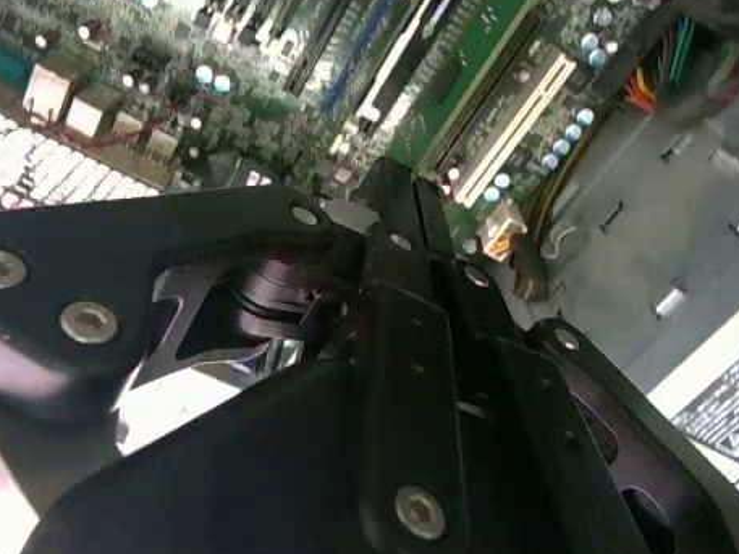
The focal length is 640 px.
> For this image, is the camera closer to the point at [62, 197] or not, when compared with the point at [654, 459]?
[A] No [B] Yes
A
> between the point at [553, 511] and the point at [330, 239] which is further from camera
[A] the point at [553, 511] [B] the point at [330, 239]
B
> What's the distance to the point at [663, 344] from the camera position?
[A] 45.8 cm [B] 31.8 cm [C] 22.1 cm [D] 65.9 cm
C
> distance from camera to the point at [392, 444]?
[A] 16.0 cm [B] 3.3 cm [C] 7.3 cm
C
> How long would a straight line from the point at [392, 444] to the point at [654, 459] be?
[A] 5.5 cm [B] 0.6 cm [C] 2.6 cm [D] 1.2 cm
A
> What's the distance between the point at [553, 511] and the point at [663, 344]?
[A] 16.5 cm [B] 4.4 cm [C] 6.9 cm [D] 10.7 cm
A
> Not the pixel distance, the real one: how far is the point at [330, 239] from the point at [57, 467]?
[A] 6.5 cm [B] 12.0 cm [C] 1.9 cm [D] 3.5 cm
A
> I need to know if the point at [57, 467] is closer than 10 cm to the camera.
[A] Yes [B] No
A
